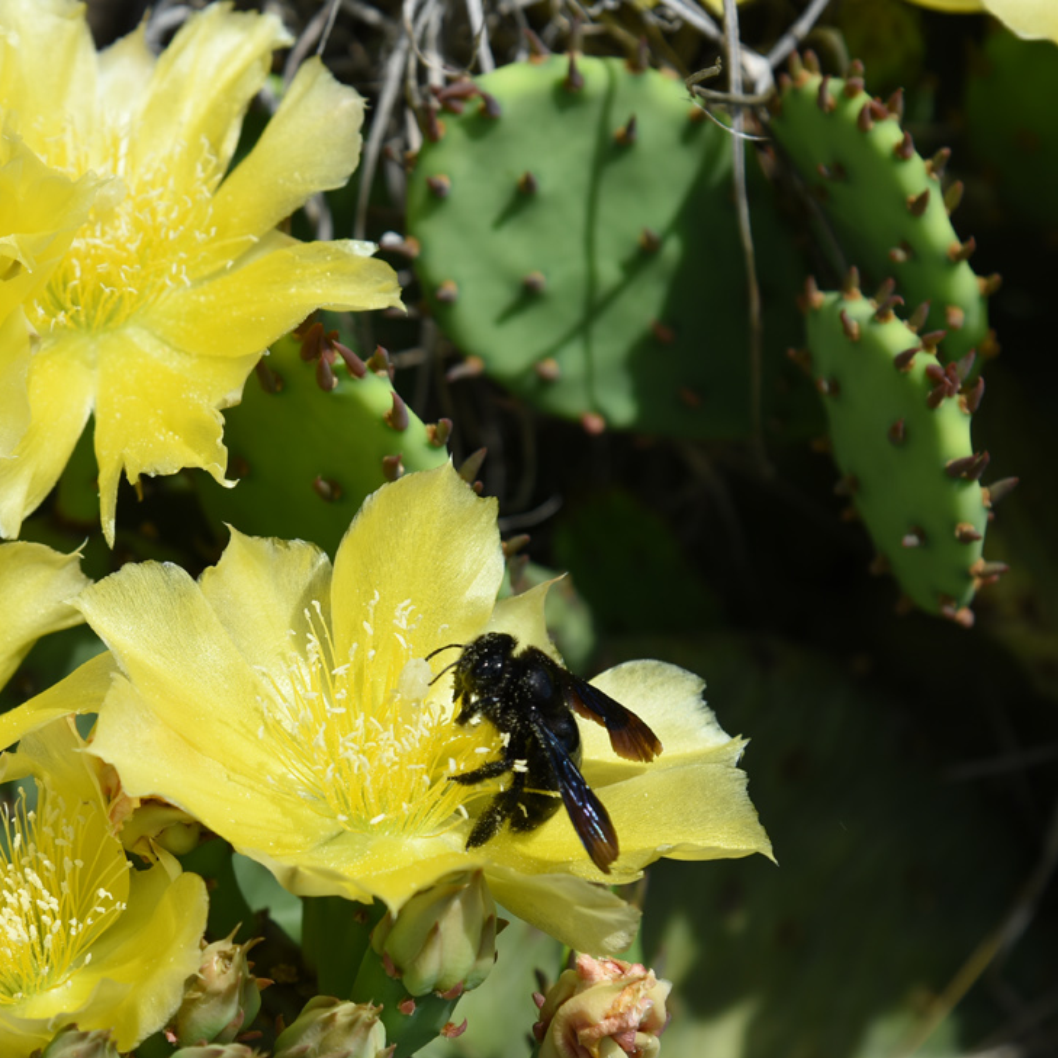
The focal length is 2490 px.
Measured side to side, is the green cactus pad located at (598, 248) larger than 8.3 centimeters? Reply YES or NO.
NO.
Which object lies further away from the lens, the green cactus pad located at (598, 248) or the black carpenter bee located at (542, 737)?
The green cactus pad.
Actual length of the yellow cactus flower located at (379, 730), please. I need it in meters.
0.070 meters.
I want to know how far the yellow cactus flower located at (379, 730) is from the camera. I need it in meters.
0.238 meters.
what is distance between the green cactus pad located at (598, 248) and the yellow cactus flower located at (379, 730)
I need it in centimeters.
7.3 centimeters.
